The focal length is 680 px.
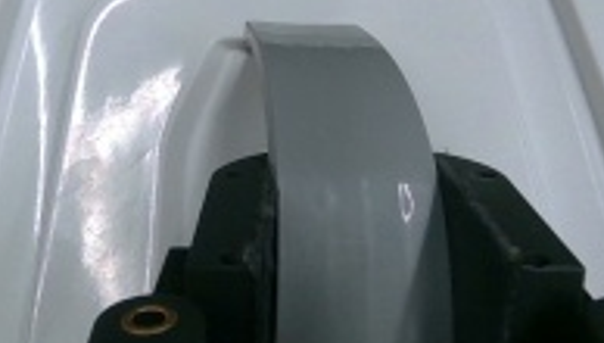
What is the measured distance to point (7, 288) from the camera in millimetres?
160

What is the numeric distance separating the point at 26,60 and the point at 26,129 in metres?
0.020

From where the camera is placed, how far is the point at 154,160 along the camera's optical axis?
0.581 ft

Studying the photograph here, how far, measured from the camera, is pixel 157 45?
7.53 inches

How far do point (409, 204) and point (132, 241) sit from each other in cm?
9.6

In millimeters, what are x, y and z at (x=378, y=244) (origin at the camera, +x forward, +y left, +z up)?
(88, -10, -10)

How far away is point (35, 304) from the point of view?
16.1 centimetres

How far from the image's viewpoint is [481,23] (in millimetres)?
192

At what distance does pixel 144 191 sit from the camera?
17.4 cm

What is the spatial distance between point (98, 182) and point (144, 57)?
39mm

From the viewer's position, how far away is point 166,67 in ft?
0.619

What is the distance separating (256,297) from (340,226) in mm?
17

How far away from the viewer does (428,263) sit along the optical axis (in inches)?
3.52

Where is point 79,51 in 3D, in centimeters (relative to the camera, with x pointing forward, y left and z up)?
(18.9, 6.3, 3.4)

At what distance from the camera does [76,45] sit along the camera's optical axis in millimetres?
189

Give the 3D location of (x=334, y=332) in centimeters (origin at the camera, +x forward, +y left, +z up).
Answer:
(8.4, -0.4, -2.0)
